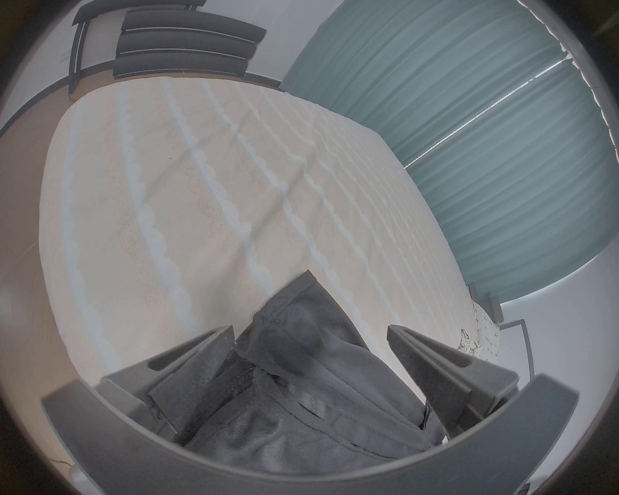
depth of the surface at column 278, row 277: 17 cm.
the surface at column 221, row 283 observed depth: 13 cm.
which farther the surface at column 411, row 155 or the surface at column 333, row 131: The surface at column 411, row 155.
range the surface at column 278, row 277 to the surface at column 411, row 155: 160 cm.
est. distance the surface at column 221, row 283 to the surface at column 318, row 253: 12 cm.
